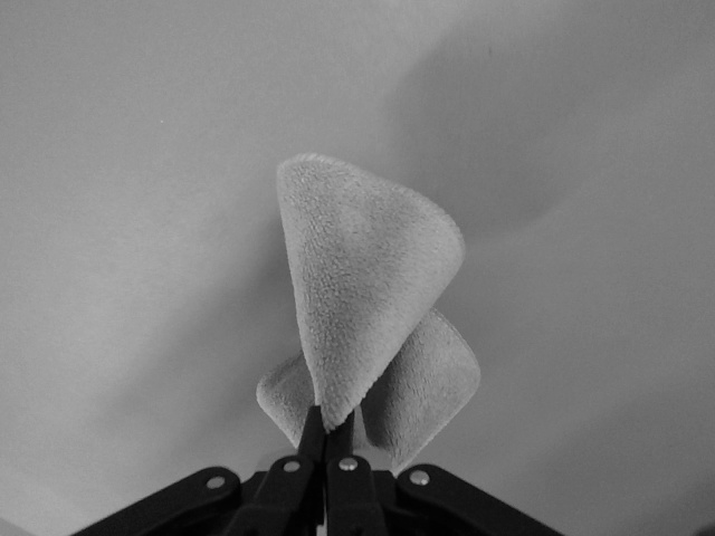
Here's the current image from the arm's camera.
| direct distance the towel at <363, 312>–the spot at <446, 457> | 0.385 m |
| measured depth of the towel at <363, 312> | 0.162 m |
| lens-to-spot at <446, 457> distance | 0.480 m |
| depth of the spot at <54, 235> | 0.390 m |
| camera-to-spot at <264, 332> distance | 0.427 m |
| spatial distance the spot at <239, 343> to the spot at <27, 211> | 0.222 m |
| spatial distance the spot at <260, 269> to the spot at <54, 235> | 0.189 m |
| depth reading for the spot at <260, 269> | 0.401 m |
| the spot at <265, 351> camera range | 0.435 m |
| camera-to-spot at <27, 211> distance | 0.381 m |
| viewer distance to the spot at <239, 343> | 0.432 m |
